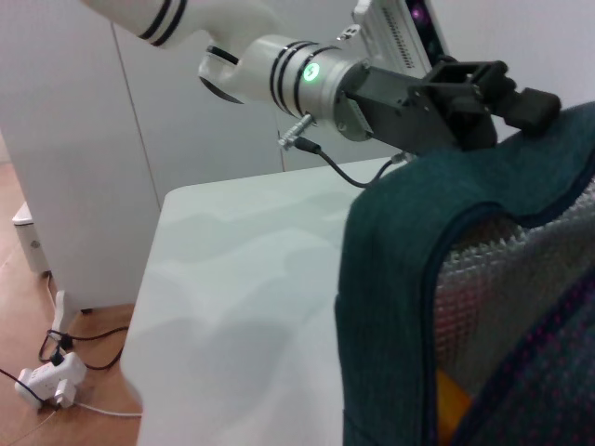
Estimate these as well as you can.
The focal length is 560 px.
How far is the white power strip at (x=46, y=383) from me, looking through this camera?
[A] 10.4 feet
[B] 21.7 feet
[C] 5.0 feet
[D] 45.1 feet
C
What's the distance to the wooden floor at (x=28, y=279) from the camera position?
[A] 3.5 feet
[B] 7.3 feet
B
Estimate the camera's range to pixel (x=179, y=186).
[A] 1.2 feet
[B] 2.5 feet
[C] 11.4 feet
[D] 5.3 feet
D
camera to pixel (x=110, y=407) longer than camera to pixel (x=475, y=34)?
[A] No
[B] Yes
B
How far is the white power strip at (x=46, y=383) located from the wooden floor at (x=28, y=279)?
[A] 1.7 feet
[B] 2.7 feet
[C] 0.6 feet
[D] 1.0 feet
B
